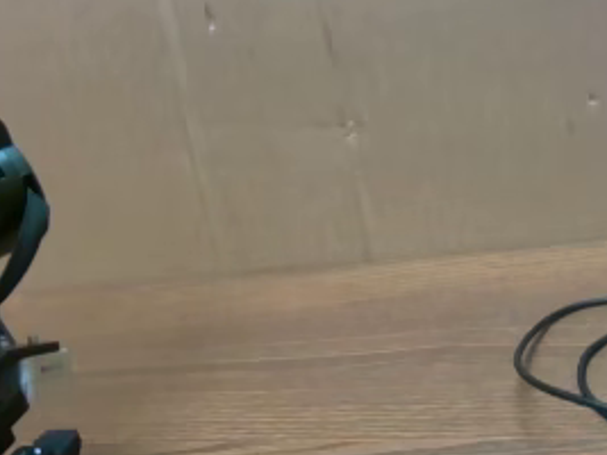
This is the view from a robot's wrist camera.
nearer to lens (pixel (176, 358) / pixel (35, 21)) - Pixel (176, 358)
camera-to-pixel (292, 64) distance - 61 cm
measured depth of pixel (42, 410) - 53 cm
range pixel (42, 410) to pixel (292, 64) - 33 cm
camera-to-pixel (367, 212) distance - 64 cm
